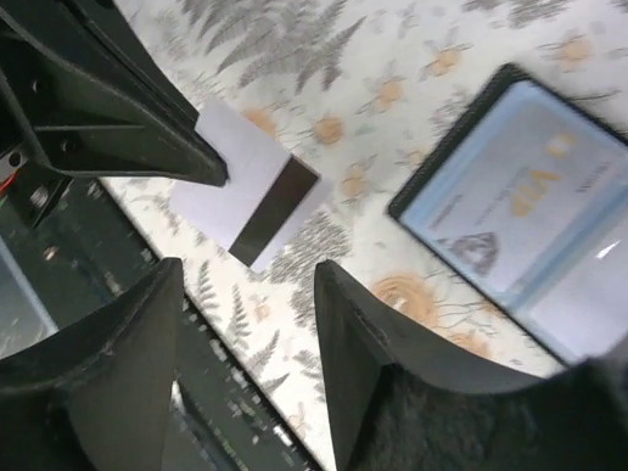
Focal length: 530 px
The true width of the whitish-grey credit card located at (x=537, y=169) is 9.6 centimeters.
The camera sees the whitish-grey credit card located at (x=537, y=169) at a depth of 26.2 centimeters.
